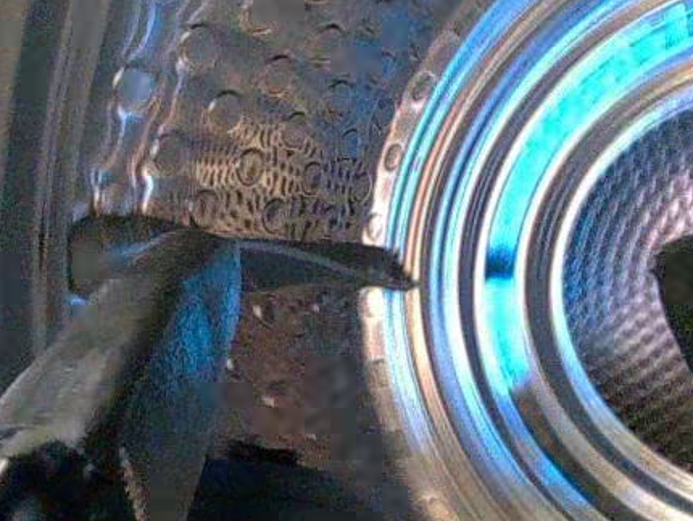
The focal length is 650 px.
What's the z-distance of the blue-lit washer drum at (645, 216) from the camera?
0.507 m.

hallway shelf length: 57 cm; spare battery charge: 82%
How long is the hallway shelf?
57 cm

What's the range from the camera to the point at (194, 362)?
Around 0.076 m.

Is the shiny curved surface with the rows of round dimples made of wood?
No, it looks like metal.

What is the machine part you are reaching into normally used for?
Washing or drying laundry

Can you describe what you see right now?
I see the inside of a shiny metal drum with a dimpled wall, a ringed round back lit with blue light, and dark gripper parts at the edges.

